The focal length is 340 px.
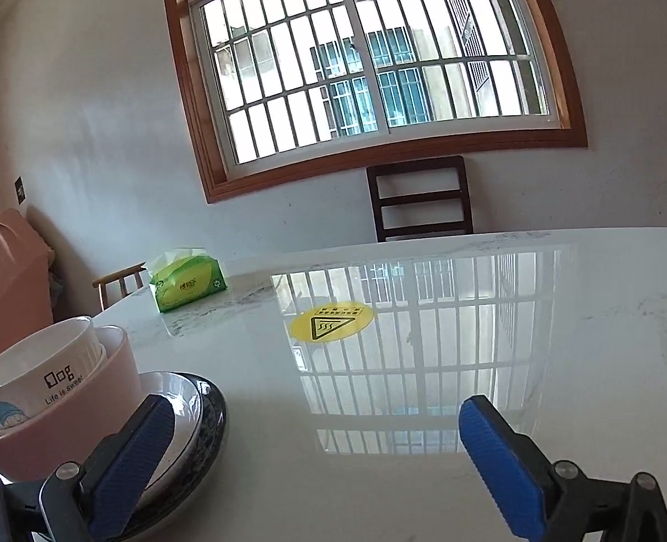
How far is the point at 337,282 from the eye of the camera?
514mm

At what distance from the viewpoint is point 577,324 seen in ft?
0.877

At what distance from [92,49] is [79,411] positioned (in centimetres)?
211.6

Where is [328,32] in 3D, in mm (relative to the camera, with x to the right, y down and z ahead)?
(-6, -1038, 1206)

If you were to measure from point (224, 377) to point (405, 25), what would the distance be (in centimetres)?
144.7

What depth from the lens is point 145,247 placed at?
1.558m

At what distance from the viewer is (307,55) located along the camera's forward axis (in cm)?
127.1

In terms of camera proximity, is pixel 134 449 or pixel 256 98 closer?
pixel 134 449

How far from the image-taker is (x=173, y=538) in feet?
0.455

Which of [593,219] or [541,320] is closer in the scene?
[541,320]

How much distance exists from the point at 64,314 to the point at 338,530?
269.3 centimetres

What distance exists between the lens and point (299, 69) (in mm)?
1308

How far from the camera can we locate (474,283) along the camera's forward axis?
1.341ft

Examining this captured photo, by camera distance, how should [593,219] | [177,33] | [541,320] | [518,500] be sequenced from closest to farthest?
[518,500]
[541,320]
[593,219]
[177,33]

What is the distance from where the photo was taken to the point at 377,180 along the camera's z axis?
1181 mm

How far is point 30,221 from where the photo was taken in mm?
1804

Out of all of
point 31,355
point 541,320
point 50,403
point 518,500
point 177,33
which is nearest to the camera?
point 518,500

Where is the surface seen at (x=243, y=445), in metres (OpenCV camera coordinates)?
(-0.065, 0.127, 0.218)

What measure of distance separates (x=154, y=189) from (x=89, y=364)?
1532 millimetres

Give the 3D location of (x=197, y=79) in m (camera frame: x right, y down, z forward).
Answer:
(-0.586, -0.868, 1.248)

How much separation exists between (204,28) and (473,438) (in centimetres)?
182.0

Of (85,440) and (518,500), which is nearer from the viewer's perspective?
(518,500)

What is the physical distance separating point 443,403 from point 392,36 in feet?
4.673
